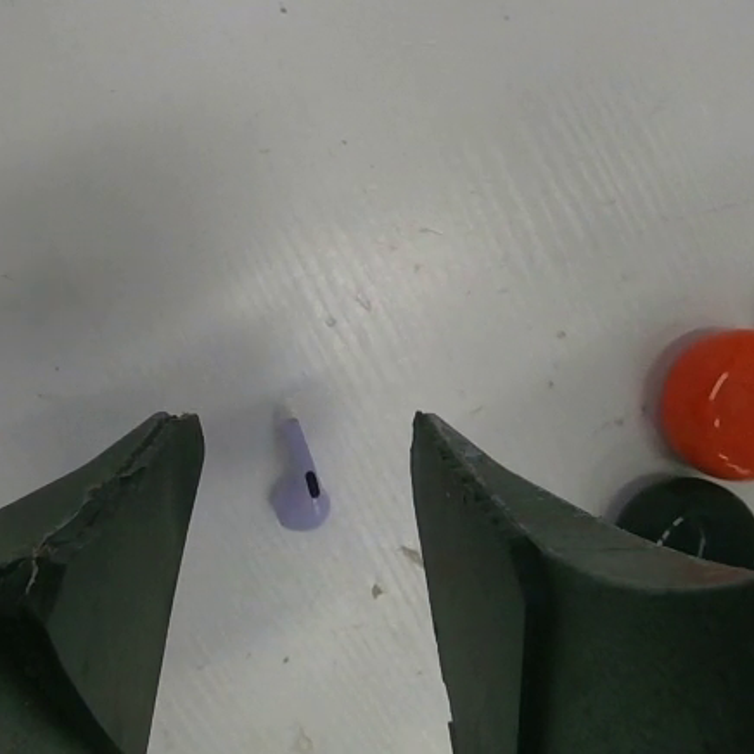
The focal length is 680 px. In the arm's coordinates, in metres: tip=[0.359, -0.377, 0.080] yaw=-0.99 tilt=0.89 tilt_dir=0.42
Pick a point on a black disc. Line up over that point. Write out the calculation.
Black disc: pixel (690, 516)
Where the gripper would land: (265, 405)
Gap right in the picture ≈ 0.131 m
Gap up in the picture ≈ -0.036 m
Picture right, in the arm's axes = (cos(yaw), sin(yaw)) = (cos(-0.99), sin(-0.99)) = (0.549, -0.836)
Picture up, in the arm's axes = (-sin(yaw), cos(yaw)) = (0.836, 0.549)
Move = gap right × picture right + gap up × picture up = 0.131 × (0.549, -0.836) + (-0.036) × (0.836, 0.549) = (0.042, -0.129) m
New position = tip + move = (0.359, -0.377) + (0.042, -0.129) = (0.401, -0.506) m
Length of the move = √(0.042² + (-0.129)²) = 0.136 m
Already lined up (within 0.02 m)? 0.136 ≥ 0.02, so no
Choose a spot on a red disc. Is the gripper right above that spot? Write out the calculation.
Red disc: pixel (741, 395)
Where the gripper would land: (265, 405)
Gap right in the picture ≈ 0.145 m
Gap up in the picture ≈ 0.003 m
Picture right, in the arm's axes = (cos(yaw), sin(yaw)) = (cos(-0.99), sin(-0.99)) = (0.549, -0.836)
Picture up, in the arm's axes = (-sin(yaw), cos(yaw)) = (0.836, 0.549)
Move = gap right × picture right + gap up × picture up = 0.145 × (0.549, -0.836) + 0.003 × (0.836, 0.549) = (0.082, -0.120) m
New position = tip + move = (0.359, -0.377) + (0.082, -0.120) = (0.441, -0.497) m
Length of the move = √(0.082² + (-0.120)²) = 0.145 m
Lined up (within 0.02 m)? 0.145 ≥ 0.02, so no
